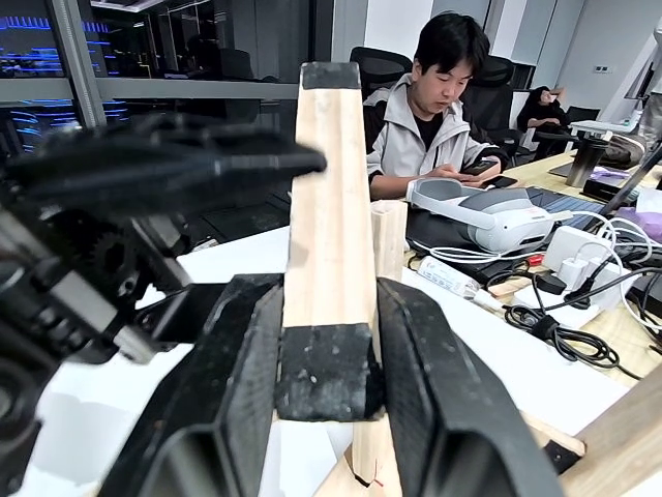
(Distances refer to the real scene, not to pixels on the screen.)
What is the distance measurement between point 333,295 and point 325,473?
0.253 metres

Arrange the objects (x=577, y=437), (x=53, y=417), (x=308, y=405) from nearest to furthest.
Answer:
(x=308, y=405)
(x=577, y=437)
(x=53, y=417)

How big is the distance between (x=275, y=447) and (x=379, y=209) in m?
0.241

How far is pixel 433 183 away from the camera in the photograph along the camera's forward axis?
74.6cm

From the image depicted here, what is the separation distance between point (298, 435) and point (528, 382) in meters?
0.279

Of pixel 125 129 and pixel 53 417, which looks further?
pixel 53 417

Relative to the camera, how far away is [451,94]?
99.1cm

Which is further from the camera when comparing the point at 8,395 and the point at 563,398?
the point at 563,398

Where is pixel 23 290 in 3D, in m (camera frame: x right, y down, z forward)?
(-0.084, 0.006, 0.085)

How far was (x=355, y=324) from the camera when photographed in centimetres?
8.8

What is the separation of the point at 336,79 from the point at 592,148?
139.1cm

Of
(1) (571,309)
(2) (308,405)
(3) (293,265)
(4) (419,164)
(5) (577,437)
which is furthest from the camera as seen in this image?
(4) (419,164)

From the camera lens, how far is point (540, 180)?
1.233m

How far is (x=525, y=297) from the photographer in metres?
0.492

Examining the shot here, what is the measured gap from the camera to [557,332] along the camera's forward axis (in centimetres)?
43.3

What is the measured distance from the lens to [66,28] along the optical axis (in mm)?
951

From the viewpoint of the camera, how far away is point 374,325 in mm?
87

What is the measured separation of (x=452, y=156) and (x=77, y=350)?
1248 mm

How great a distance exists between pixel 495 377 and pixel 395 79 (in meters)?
1.456

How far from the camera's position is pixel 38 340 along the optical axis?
0.091 metres

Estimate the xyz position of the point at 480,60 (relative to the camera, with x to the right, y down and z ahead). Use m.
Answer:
(0.451, -0.619, 0.946)

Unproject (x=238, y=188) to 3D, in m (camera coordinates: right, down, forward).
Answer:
(-0.022, -0.019, 0.075)
